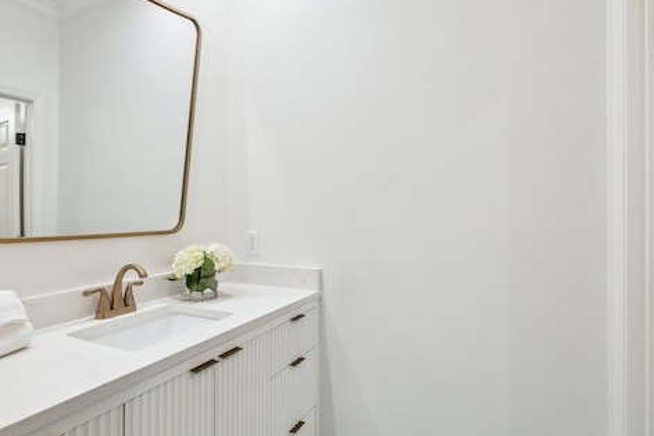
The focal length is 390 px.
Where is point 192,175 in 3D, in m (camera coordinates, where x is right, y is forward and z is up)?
(-0.67, 1.86, 0.21)

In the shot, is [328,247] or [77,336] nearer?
[77,336]

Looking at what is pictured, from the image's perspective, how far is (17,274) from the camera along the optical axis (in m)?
1.15

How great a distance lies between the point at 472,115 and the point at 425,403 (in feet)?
3.91

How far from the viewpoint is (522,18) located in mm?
1521

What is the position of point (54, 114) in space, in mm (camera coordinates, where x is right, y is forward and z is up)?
(-956, 1266, 363)

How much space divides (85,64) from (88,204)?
0.52 metres

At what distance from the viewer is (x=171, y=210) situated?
68.0 inches

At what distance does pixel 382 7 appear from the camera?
5.69 feet

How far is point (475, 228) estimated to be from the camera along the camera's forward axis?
1.60 m

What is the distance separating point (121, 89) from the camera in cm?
151

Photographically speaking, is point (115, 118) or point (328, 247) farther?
point (328, 247)

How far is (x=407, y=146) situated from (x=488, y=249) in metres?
0.52

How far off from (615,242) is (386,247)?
773 millimetres

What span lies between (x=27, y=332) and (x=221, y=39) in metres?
1.68

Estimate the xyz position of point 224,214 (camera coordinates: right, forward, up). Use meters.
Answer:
(-0.56, 2.06, 0.02)

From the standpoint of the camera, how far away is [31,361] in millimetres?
935

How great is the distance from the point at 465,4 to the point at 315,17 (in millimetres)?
670

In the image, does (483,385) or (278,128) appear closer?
(483,385)

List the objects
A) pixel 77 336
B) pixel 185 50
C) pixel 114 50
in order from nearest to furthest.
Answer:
pixel 77 336, pixel 114 50, pixel 185 50

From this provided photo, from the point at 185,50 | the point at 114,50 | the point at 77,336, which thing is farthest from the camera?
the point at 185,50

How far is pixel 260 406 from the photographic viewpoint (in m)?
1.40

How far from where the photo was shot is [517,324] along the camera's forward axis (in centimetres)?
155
